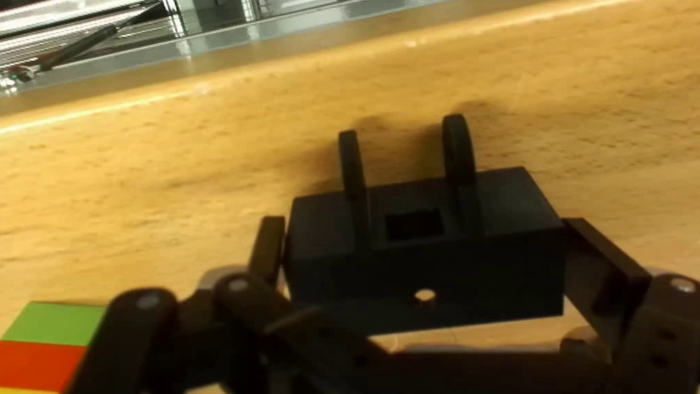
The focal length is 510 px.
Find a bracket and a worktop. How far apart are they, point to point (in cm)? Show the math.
Bracket: pixel (424, 260), depth ≈ 13.2 cm
Worktop: pixel (144, 189), depth ≈ 17.1 cm
Offset across the image ≈ 8.8 cm
Depth offset = 17.1 - 13.2 = 3.9 cm
Distance = sqrt(offset across the image^2 + depth offset^2) = sqrt(8.8^2 + 3.9^2) = 9.6 cm
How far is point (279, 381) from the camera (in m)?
0.096
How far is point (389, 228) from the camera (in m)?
0.143
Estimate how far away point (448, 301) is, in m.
0.137
